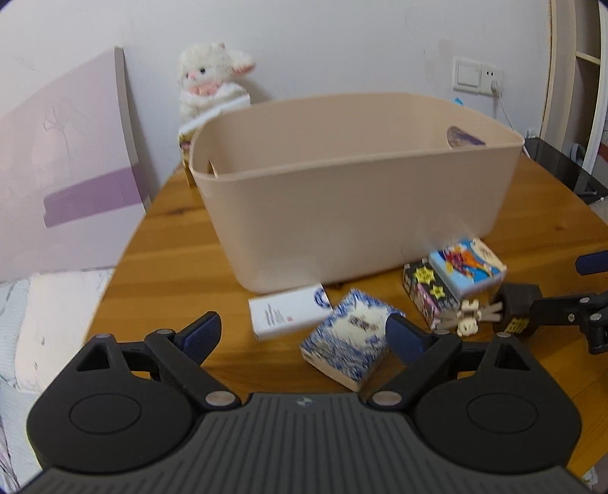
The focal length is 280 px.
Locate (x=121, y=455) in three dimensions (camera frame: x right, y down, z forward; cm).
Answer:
(-3.6, 4.0, 3.5)

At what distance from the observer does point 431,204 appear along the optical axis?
19.3cm

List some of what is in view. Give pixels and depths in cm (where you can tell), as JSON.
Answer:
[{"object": "leaning pink board", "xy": [68, 159]}, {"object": "white plush lamb", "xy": [212, 79], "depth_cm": 44.4}, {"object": "white box", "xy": [285, 315], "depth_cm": 20.7}, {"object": "blue-and-white tissue pack", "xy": [349, 342], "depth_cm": 17.7}, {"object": "colourful cartoon tissue pack", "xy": [469, 266], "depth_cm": 21.6}, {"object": "dark brown block", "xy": [512, 307], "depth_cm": 16.7}]

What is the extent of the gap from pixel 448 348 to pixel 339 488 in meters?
0.065

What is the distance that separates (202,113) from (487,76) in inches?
28.21

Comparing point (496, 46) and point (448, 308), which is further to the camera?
point (496, 46)

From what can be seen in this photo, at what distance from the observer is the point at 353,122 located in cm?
34.1

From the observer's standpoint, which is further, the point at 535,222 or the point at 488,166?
the point at 535,222

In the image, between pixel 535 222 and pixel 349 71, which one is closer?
pixel 535 222

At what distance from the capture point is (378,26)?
1.568ft

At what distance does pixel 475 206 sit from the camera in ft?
0.693

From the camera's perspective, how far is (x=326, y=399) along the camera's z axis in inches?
2.37

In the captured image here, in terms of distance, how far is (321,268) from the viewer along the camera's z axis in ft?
0.712

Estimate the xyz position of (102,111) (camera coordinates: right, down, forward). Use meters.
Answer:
(-0.455, -0.305, 0.461)

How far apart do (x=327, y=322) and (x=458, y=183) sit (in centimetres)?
14.1

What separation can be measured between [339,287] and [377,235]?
6.3 cm

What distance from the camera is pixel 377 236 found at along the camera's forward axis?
0.668 feet

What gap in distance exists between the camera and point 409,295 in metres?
0.226
